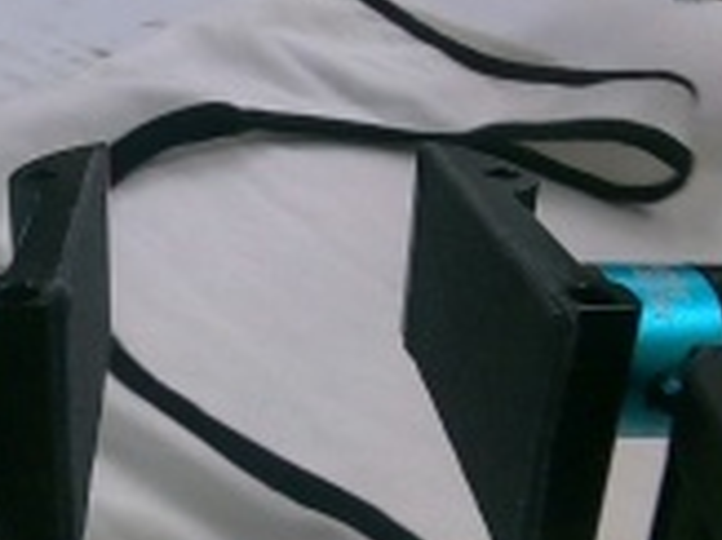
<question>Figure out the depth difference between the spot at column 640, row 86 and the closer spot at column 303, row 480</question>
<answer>8.0 inches</answer>
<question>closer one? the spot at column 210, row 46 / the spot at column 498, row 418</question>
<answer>the spot at column 498, row 418</answer>
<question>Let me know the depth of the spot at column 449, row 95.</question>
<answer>13.3 inches</answer>
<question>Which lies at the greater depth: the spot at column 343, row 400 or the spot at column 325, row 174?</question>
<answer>the spot at column 325, row 174</answer>
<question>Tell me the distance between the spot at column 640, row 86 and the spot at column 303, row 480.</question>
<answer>10.2 inches</answer>
